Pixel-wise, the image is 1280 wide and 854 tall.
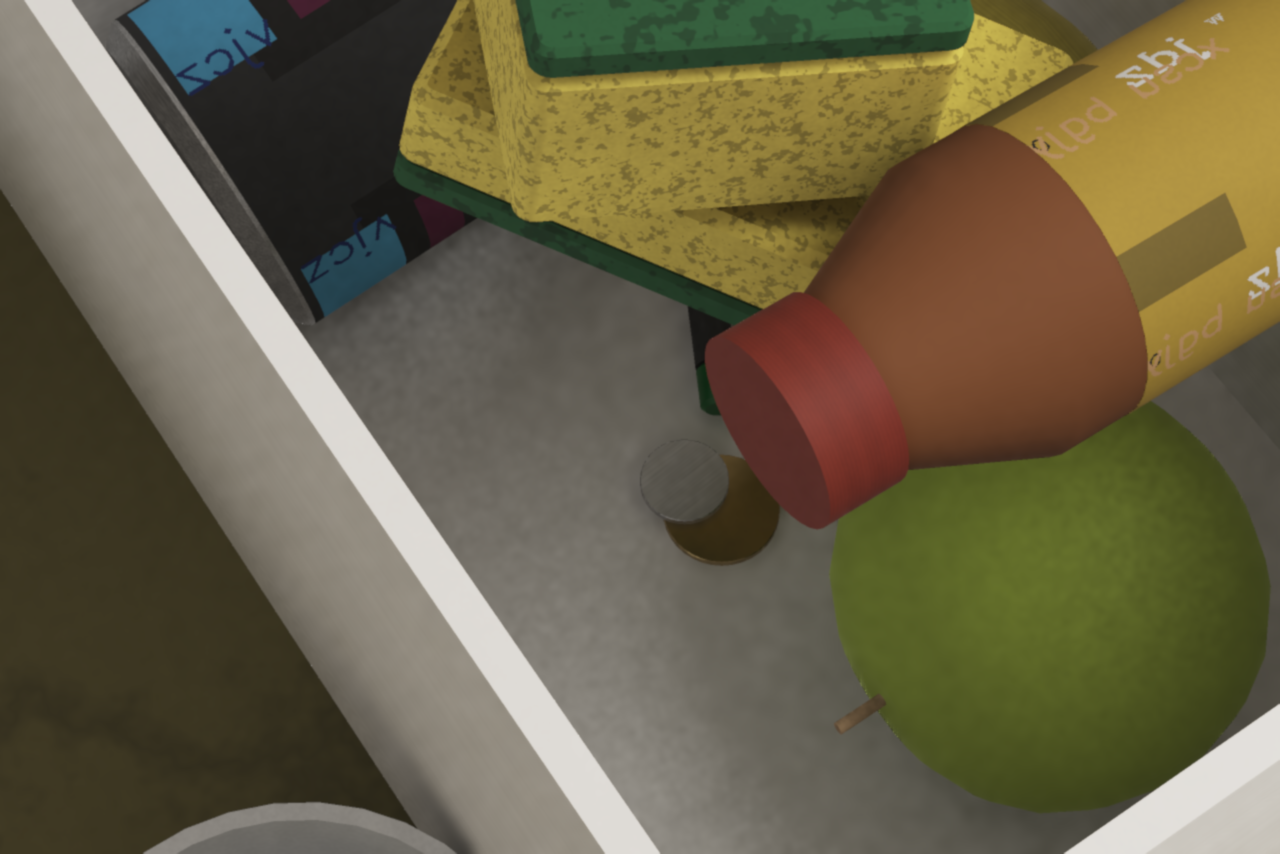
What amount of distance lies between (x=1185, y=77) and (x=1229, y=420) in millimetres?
205

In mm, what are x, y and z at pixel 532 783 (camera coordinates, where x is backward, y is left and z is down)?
(-297, 13, 42)

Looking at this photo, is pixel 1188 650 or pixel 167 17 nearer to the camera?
pixel 1188 650

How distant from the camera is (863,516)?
1.506ft

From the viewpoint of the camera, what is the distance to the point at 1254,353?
0.517 m

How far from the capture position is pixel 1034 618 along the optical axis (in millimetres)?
433

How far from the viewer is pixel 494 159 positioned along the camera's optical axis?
37.9cm

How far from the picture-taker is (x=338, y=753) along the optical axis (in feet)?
1.665

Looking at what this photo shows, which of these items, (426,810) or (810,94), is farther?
(426,810)

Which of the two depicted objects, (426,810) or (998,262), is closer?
(998,262)

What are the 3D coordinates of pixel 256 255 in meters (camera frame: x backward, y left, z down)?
(-0.492, 0.076, -0.034)

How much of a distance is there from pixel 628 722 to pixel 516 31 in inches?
7.91

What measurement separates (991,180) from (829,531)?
0.198 m

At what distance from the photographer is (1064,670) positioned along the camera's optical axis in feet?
1.423

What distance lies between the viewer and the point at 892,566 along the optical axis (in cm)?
44.8

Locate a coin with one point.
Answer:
(684, 481)

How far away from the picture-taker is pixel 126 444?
0.536 m

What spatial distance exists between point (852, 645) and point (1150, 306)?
0.149m
